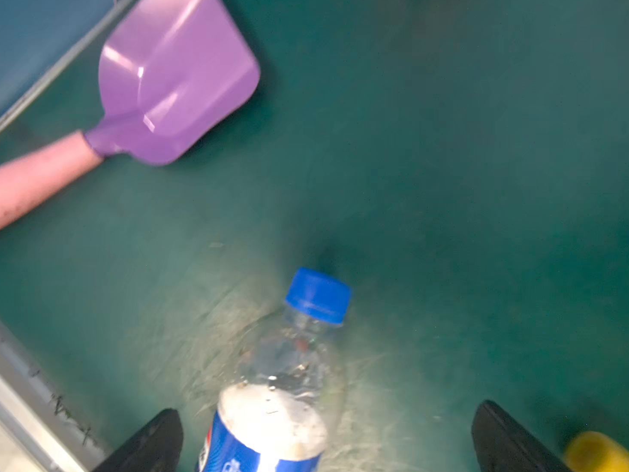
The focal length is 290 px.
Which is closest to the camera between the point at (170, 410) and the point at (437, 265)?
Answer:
point at (170, 410)
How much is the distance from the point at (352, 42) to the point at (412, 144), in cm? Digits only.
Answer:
6.7
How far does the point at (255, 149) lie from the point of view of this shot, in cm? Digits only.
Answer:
17.8
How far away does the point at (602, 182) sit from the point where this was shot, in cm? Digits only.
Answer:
16.8
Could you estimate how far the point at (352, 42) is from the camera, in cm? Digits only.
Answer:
17.5
